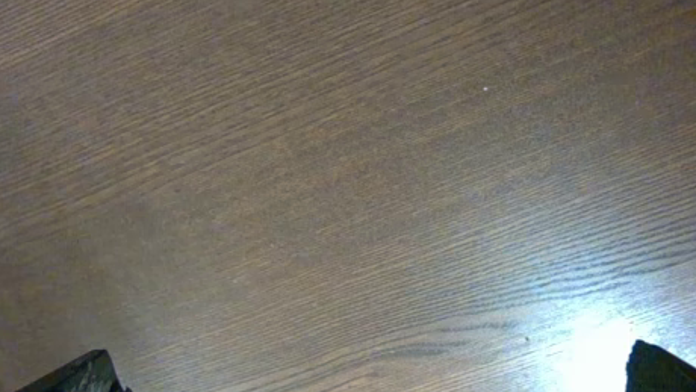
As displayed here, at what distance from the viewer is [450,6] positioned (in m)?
0.286

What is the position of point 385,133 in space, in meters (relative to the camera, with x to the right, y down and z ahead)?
(0.023, -0.038, 0.299)

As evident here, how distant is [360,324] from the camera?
0.320 meters

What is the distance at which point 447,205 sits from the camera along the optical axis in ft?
1.000

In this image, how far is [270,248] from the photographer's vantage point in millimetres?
315

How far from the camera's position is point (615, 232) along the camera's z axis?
0.993ft

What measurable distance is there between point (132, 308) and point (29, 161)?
11.4cm

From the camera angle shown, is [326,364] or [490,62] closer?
[490,62]

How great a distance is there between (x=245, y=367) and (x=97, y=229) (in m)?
0.132

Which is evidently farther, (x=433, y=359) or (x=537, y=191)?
(x=433, y=359)

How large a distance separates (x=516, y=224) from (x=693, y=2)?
0.163 metres

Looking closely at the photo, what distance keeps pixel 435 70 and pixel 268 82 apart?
100 mm

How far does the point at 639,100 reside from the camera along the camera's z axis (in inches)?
11.39

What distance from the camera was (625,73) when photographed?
28.7 cm

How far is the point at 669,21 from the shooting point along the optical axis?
11.07 inches

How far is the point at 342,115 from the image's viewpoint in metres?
0.299

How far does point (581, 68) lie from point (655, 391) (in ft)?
0.824

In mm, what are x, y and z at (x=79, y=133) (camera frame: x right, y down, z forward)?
(-168, -39, 308)

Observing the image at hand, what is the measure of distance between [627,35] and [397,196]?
0.538ft

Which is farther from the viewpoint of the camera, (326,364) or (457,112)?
(326,364)

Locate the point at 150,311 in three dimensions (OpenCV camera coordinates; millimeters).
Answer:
(-131, 76, 325)
